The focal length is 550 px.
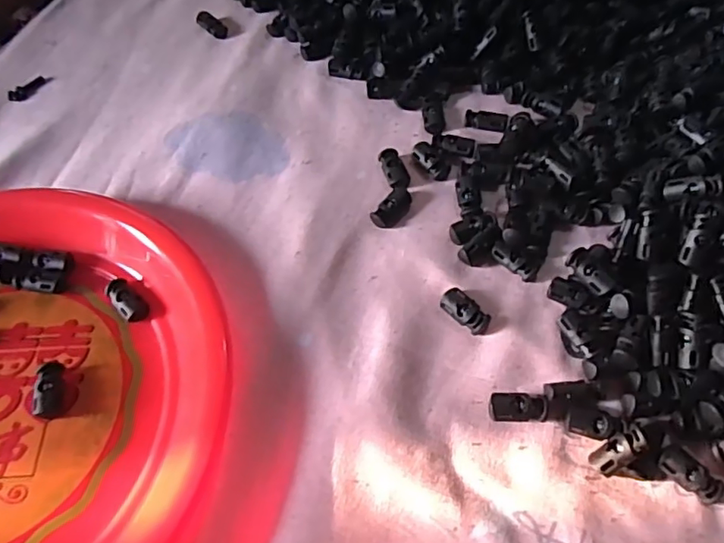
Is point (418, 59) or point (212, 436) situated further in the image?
point (418, 59)

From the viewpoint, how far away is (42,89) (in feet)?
1.335

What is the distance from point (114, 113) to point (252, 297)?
194 mm

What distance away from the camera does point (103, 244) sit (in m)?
0.324

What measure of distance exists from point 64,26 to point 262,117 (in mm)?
203

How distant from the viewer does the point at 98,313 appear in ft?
1.010

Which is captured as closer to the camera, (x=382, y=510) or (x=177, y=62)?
(x=382, y=510)

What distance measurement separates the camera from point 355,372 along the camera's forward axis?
28.3 centimetres

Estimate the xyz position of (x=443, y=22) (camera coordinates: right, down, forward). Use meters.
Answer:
(0.056, -0.170, 0.378)

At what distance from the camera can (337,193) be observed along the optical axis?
345 millimetres

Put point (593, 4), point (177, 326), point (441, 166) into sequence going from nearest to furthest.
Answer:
1. point (177, 326)
2. point (441, 166)
3. point (593, 4)

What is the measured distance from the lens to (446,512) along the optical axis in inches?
9.87

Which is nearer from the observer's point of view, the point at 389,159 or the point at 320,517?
the point at 320,517

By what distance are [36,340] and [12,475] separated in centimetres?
7.1

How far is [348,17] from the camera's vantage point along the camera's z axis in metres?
0.393

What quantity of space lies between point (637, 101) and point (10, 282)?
1.293 ft

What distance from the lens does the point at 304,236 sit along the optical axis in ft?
1.073

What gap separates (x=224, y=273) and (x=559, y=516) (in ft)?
0.670

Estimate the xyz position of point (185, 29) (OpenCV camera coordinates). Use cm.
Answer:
(-13.8, -19.0, 43.3)

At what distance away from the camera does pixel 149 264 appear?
1.029ft

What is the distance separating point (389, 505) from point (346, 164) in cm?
20.7

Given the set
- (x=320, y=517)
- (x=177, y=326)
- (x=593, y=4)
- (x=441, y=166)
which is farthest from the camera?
(x=593, y=4)

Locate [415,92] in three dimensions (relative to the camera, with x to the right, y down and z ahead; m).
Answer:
(0.036, -0.120, 0.370)
